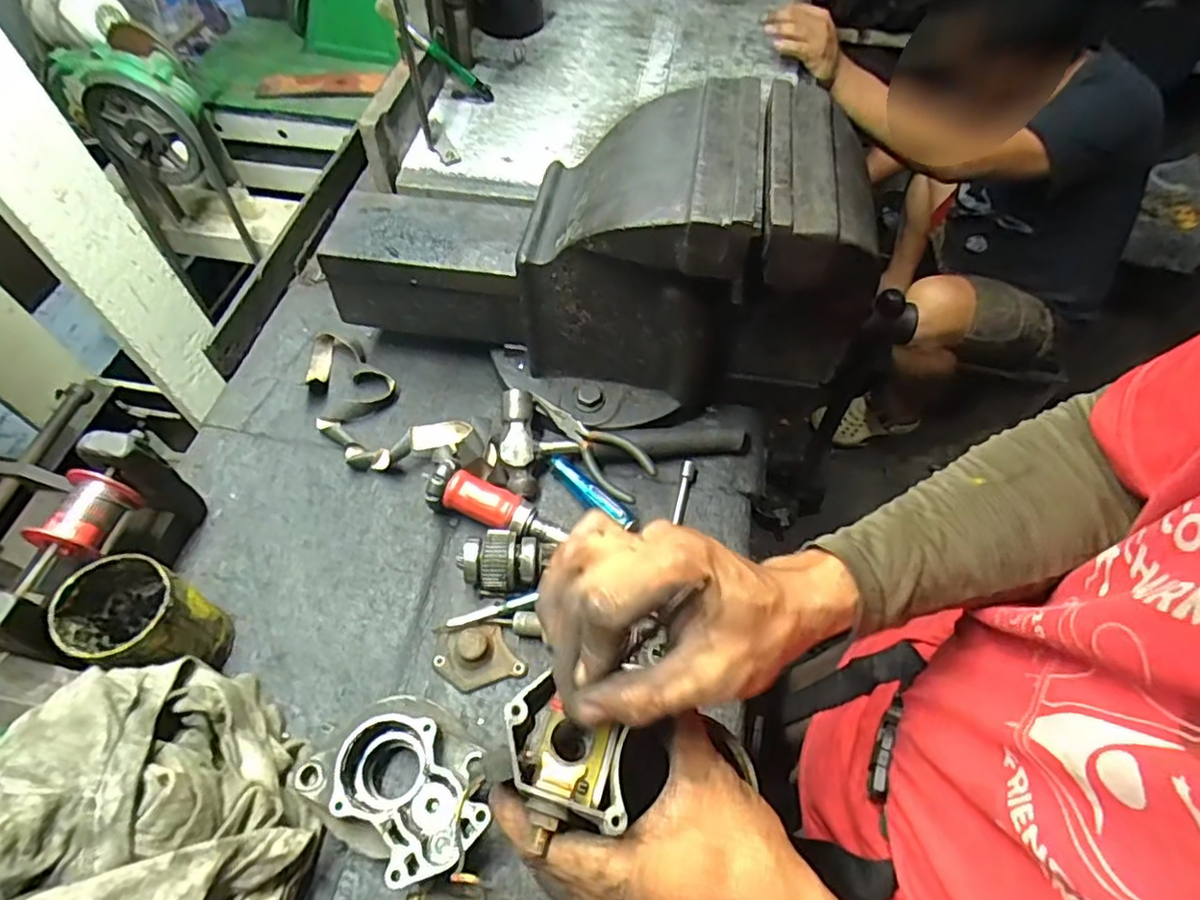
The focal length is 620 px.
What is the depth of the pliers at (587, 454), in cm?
61.1
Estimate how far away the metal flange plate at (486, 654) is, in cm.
52.7
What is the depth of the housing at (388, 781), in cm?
45.3
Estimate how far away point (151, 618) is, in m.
0.45
